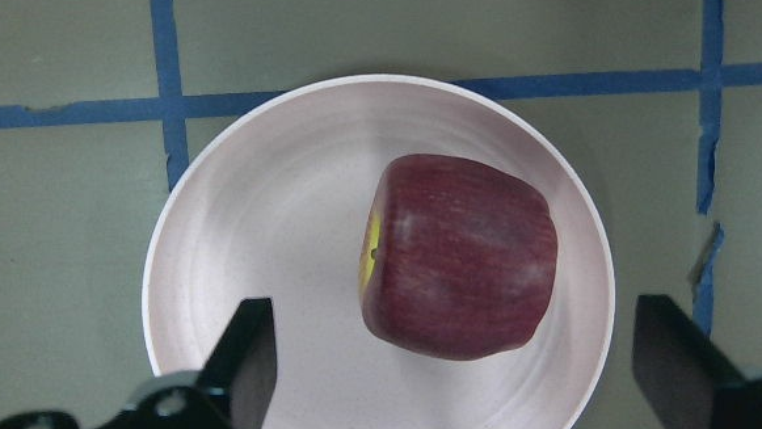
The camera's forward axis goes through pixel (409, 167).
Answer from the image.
The apple's position minus the fingertip position, in camera axes x forward, y left, z up, units of inches: what is it? -> 1.6, -0.2, 0.4
